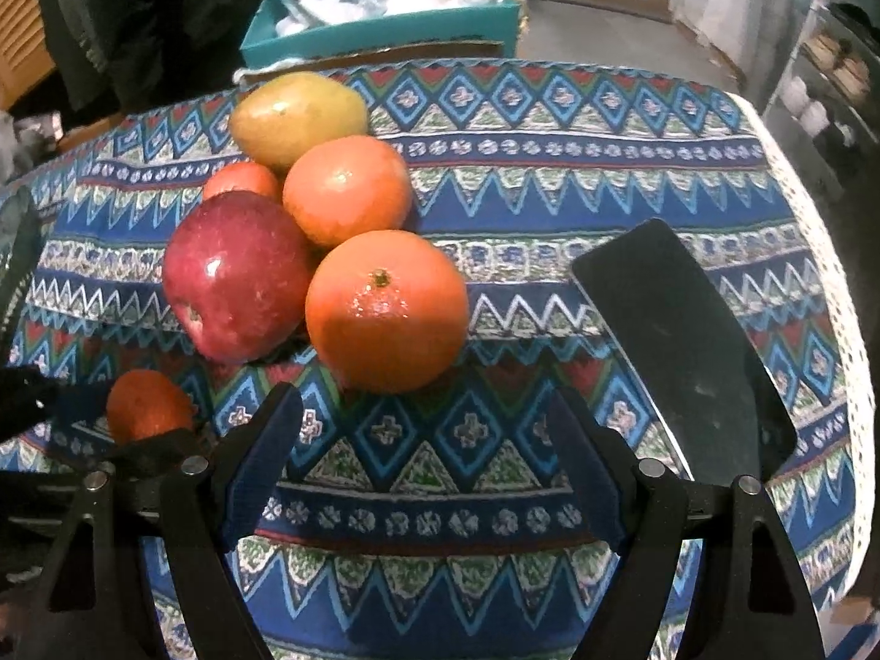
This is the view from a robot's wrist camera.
Where would you grab the red apple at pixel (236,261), its right or left side, to pull it out toward the nearest side edge of the image? Answer: left
Suppose the picture is rotated 270 degrees counterclockwise. Is the tangerine at pixel (144,405) then in the top or bottom half? Answer: top
Would the red apple be right of centre in a horizontally flipped copy of this image? Answer: yes
If the tangerine at pixel (144,405) and the orange at pixel (386,300) were packed into a tray keeping their left-to-right order from the photo, which end would the orange at pixel (386,300) go in, left or right? Answer: right
